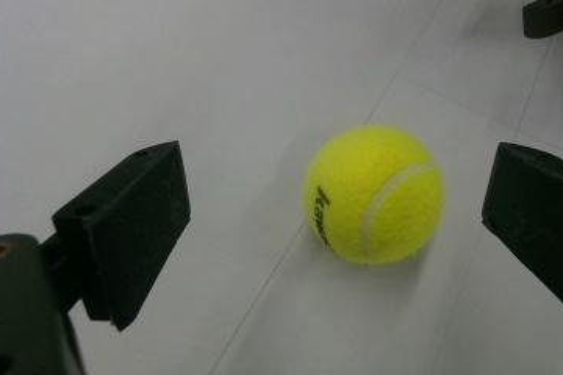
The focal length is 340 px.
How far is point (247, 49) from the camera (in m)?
0.251
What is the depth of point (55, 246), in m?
0.064
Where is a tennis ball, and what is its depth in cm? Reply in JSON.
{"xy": [372, 188], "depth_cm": 13.7}
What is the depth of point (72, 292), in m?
0.064
